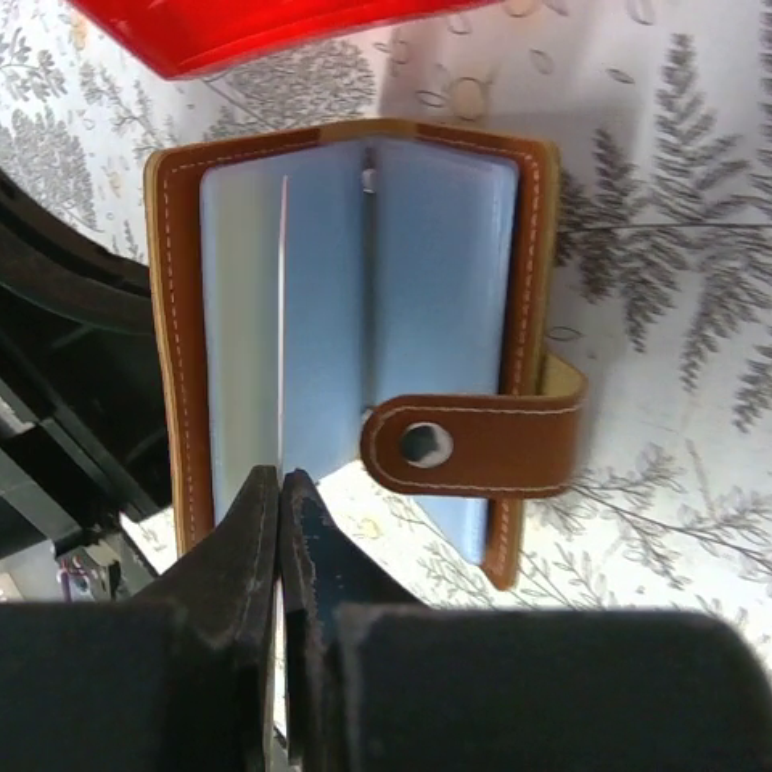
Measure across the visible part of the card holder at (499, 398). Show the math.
Actual span ≈ 8.4 cm
Edge pixels: (164, 381), (542, 342)
Apparent span = √((542 − 164)² + (381 − 342)²) = 380 px
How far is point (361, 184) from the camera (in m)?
0.157
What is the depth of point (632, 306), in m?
0.150
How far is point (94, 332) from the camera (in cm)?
18.4
